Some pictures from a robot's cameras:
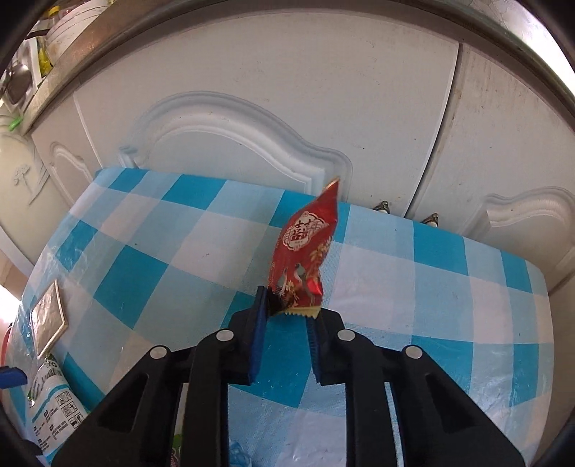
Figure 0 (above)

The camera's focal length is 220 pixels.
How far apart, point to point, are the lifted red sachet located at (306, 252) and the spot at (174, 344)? ~9.7 centimeters.
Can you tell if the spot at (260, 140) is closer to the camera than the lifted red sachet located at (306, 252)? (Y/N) N.
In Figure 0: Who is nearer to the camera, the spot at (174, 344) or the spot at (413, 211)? The spot at (174, 344).
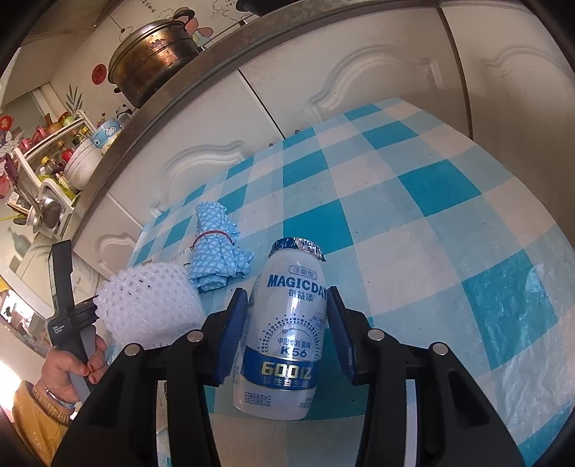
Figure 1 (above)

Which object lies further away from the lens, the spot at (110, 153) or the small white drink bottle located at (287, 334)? The spot at (110, 153).
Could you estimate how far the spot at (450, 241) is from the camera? ~11.7 centimeters.
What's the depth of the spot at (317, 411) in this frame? ~9.3 centimeters.
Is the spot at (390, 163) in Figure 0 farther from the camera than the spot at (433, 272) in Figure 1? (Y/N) Y.
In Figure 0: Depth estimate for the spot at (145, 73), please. ~13.0 centimeters.
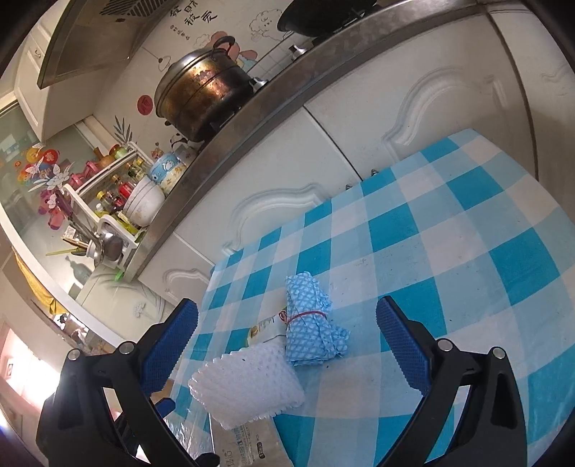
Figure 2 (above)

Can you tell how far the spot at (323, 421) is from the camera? ~13.7 centimeters.
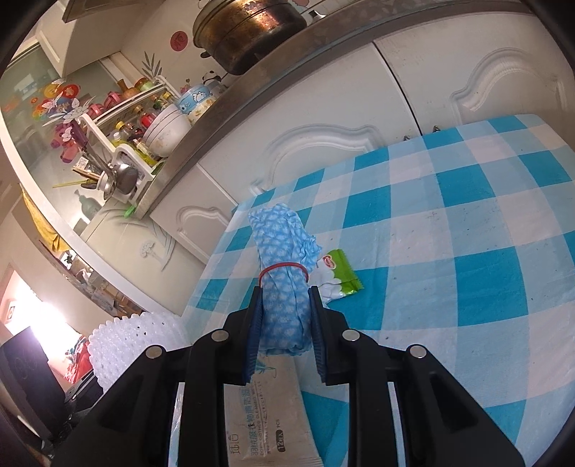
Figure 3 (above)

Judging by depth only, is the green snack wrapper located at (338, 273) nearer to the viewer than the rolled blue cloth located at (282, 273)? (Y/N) N.
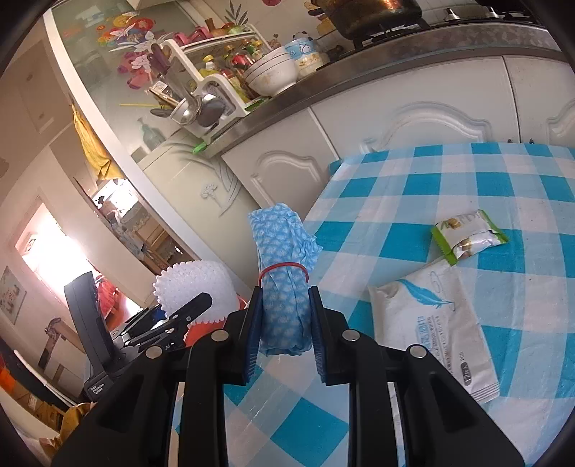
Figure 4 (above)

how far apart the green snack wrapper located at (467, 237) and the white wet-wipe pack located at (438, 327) ~9.0 centimeters.
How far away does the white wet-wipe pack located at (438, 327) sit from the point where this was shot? ~13.6 centimeters.
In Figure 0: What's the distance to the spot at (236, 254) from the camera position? ~15.2 centimeters.
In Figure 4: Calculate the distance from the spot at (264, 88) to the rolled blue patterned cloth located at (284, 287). ~50.3 centimeters.
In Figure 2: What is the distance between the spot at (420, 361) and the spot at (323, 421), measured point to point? ~13.5 centimeters.
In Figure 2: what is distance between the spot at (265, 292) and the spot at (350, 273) ~14.5 centimeters.
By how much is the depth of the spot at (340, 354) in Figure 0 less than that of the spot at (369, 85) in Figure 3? 17.2 centimeters.
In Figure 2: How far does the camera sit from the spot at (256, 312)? ~30.9 centimeters.
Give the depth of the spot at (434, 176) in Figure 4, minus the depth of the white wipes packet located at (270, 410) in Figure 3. 13.9 centimeters.
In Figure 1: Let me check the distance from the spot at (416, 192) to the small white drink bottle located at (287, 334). ~14.7 centimeters.
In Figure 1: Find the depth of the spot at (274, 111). ~33.9 centimeters.
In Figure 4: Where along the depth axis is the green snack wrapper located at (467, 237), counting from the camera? ~15.9 centimeters.
